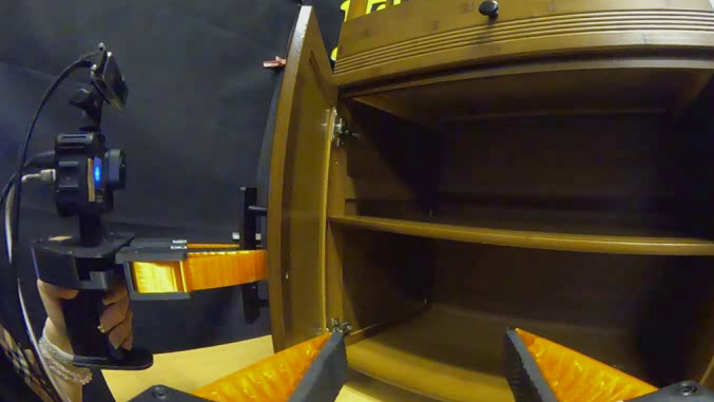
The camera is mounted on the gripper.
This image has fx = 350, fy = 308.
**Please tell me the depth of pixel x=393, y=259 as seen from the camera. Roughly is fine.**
Roughly 675 mm from the viewpoint.

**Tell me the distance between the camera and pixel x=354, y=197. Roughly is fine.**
The depth is 583 mm.

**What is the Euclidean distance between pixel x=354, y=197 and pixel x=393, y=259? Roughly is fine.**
Close to 184 mm.

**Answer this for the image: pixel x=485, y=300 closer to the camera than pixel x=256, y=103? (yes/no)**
yes

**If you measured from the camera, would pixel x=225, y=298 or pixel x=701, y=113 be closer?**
Closer: pixel x=701, y=113

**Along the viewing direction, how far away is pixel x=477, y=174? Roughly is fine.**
That's 708 mm.

